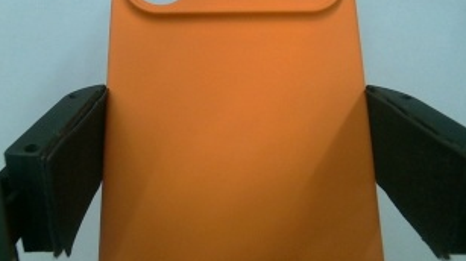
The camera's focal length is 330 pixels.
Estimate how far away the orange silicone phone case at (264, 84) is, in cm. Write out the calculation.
Real size: about 6.6 cm
Opposite edges: (108, 84), (363, 84)
Size in the image = 363 - 108 = 255 px
Distance from the camera = focal length * real size / size in the image = 330 * 6.6 / 255 = 8.5 cm
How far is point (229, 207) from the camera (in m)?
0.078
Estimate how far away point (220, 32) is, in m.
0.086
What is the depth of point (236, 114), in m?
0.082
